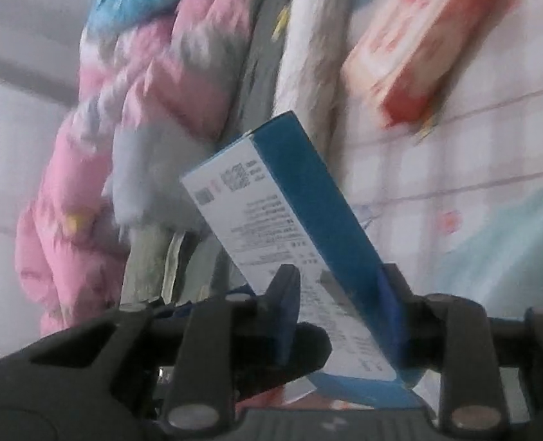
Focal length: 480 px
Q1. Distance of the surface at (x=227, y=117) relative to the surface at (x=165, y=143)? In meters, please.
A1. roughly 0.155 meters

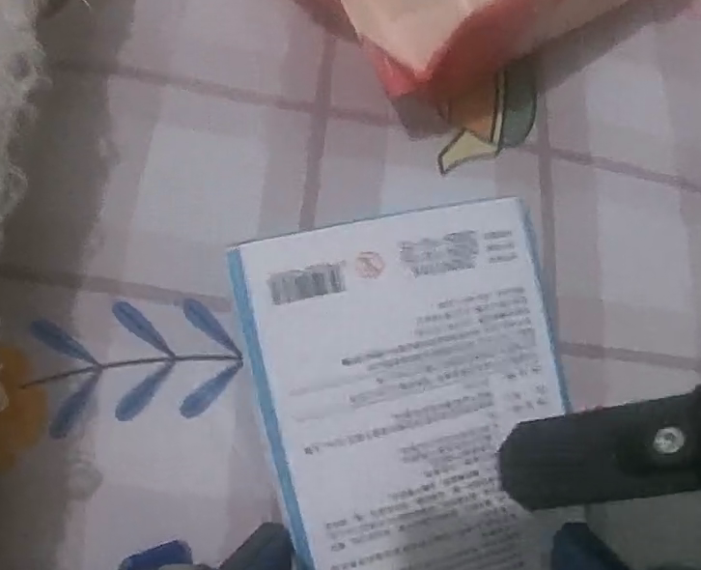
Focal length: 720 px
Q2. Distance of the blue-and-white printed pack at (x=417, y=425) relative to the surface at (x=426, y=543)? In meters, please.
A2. roughly 0.025 meters

